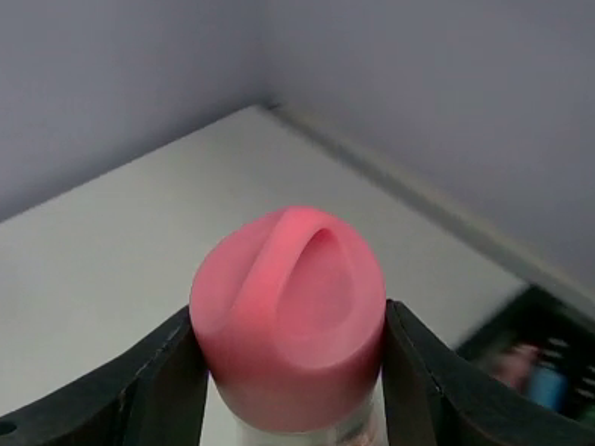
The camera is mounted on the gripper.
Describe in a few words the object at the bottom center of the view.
A rounded pink cap with a raised ridge
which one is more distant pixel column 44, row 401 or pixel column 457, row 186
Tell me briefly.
Looks like pixel column 457, row 186.
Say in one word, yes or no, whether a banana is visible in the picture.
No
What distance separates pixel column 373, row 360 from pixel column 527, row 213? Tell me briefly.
About 50 centimetres.
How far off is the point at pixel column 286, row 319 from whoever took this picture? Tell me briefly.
About 12 centimetres from the camera.
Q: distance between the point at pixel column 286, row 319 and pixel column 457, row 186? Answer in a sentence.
I get 55 centimetres.
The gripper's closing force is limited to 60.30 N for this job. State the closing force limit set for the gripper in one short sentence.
The closing force limit is 60.30 N.
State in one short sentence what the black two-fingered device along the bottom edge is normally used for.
It is used to grasp and hold objects.
